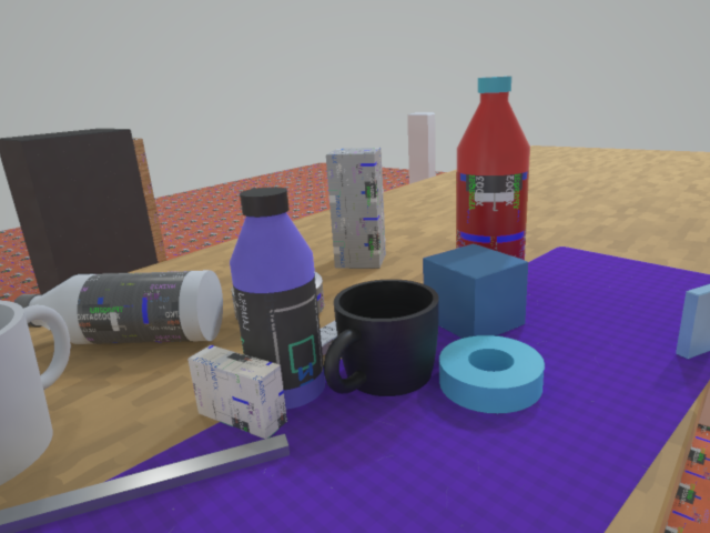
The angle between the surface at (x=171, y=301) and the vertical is 32 degrees.
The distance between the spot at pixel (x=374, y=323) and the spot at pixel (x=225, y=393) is 10.4 centimeters.
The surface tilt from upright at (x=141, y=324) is 5 degrees.
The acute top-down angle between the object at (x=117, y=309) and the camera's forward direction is 84 degrees.
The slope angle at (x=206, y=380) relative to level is 90 degrees.
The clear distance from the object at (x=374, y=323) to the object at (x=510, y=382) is 0.4 centimeters.
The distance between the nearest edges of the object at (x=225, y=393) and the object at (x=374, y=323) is 2.7 centimeters.
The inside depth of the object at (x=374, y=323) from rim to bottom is 5.8 centimeters.
